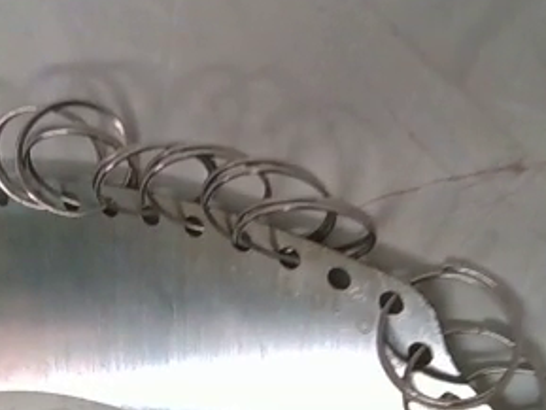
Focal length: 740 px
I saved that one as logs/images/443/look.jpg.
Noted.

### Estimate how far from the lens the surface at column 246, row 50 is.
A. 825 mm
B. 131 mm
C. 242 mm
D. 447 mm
B

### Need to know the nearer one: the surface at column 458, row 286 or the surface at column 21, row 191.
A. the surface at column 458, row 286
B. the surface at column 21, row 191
A

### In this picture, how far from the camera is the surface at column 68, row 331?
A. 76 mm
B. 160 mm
B

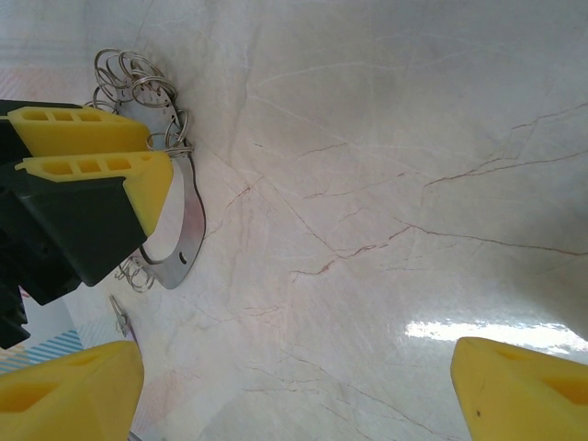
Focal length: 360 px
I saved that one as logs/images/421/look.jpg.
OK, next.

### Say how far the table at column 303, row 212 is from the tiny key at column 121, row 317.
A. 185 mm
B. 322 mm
B

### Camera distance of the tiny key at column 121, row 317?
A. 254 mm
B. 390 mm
B

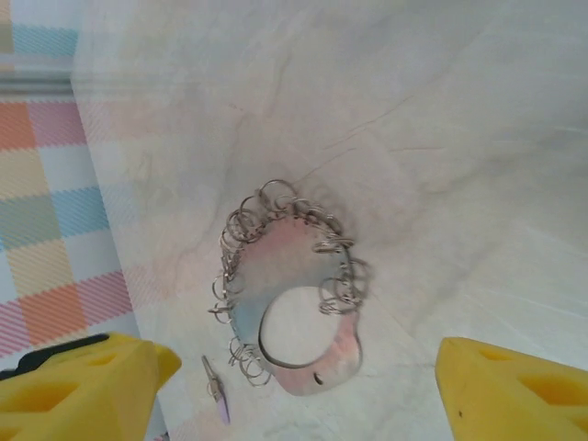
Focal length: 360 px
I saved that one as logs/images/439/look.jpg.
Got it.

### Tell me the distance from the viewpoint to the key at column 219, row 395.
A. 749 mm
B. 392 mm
B

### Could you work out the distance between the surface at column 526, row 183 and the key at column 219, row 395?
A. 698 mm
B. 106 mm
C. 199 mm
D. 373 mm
D

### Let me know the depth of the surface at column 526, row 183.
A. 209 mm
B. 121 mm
B

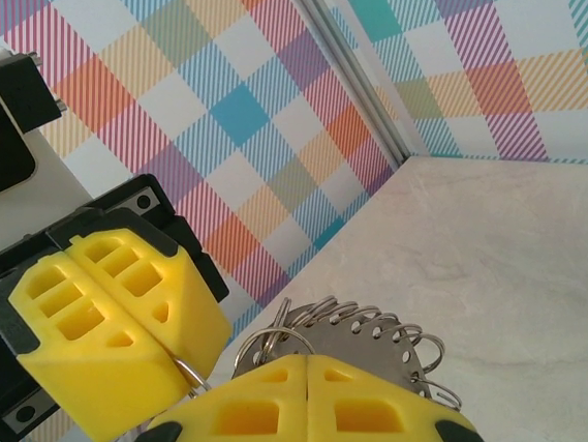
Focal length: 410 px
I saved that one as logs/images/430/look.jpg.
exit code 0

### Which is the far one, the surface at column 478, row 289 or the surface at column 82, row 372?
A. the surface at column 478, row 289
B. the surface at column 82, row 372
A

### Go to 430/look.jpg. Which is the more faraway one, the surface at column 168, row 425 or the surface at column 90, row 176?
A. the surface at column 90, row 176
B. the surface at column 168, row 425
A

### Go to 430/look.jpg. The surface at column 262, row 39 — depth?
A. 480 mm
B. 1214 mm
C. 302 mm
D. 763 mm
D

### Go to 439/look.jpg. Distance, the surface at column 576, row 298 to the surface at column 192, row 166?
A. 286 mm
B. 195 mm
A

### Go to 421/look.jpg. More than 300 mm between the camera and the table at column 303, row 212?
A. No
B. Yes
A

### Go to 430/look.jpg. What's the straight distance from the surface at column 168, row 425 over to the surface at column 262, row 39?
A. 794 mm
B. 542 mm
A

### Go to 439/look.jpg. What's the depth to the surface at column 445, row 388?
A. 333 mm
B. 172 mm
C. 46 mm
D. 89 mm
D

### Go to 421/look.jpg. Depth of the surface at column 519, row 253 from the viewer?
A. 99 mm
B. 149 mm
A

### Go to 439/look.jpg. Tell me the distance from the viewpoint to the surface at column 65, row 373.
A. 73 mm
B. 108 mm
A

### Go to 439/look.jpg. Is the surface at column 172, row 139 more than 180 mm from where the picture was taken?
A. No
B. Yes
B

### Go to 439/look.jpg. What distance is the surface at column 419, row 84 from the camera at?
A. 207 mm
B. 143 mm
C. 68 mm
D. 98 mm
B

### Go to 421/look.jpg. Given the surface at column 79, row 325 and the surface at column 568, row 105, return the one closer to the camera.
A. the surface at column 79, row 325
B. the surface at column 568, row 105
B

